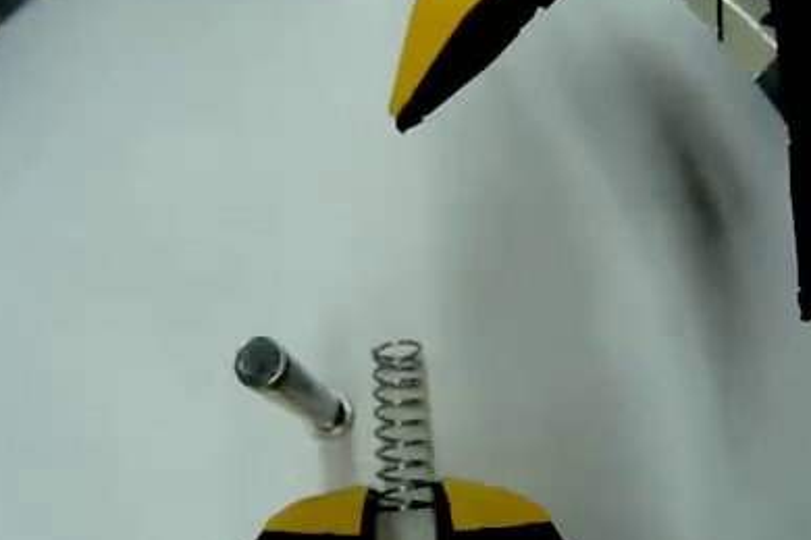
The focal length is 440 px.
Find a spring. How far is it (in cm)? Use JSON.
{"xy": [406, 472], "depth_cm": 12.3}
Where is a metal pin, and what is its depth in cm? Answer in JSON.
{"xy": [267, 368], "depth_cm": 8.4}
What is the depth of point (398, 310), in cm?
14.9
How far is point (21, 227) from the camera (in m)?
0.203
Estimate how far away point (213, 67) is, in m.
0.241
